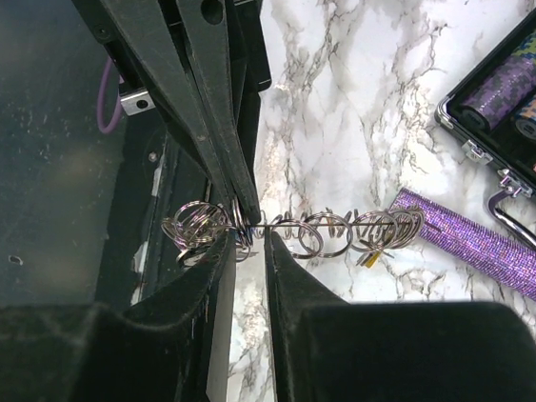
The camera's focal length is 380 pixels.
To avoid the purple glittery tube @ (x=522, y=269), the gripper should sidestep left.
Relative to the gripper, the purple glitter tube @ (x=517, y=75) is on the right.
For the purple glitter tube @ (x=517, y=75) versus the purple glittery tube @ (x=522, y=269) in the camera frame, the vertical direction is up.
